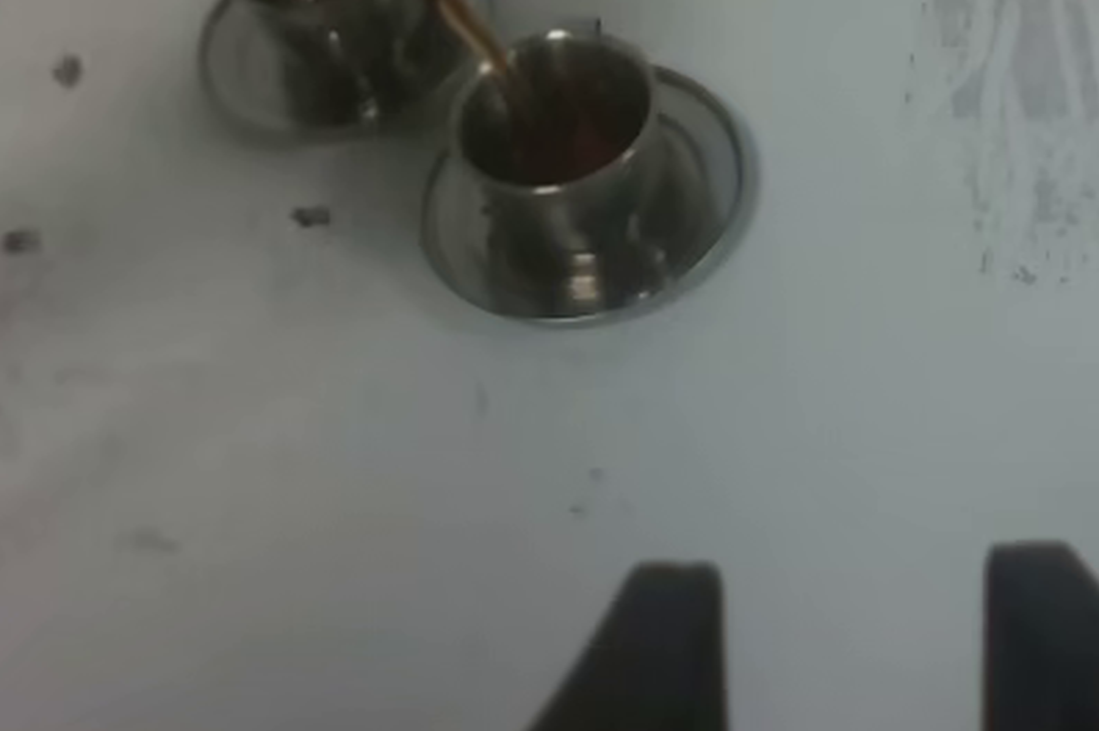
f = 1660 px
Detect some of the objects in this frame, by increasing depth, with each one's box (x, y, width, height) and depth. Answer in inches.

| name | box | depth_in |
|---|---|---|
| metal cup | [451, 28, 233, 279] | 17.9 |
| metal saucer | [421, 69, 329, 258] | 18.4 |

